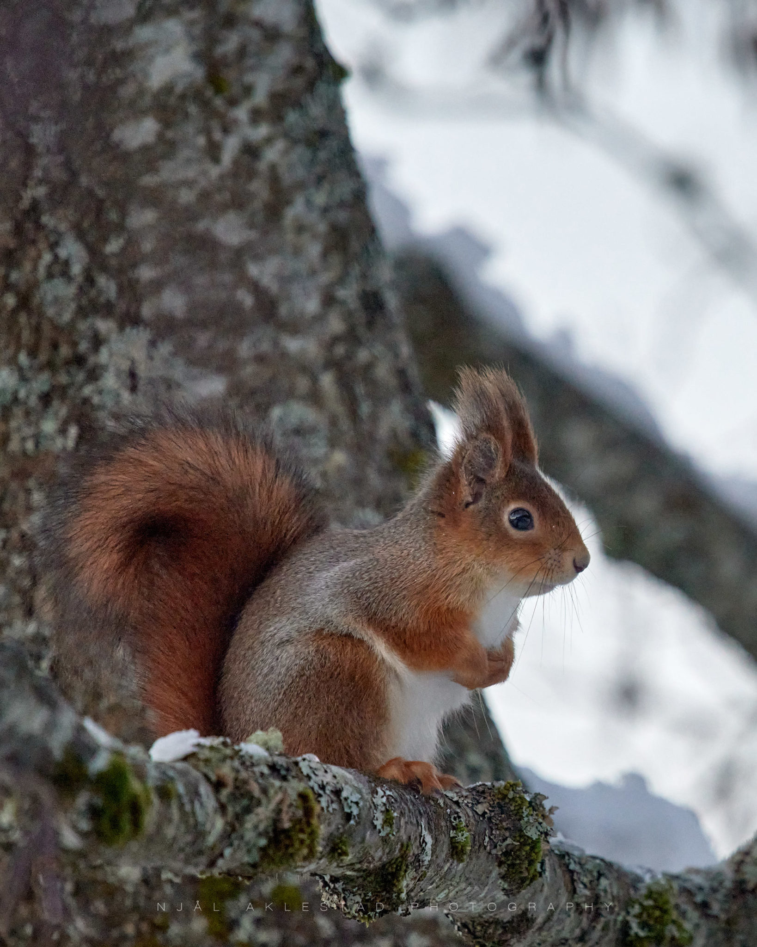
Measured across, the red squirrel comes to 4.0in.
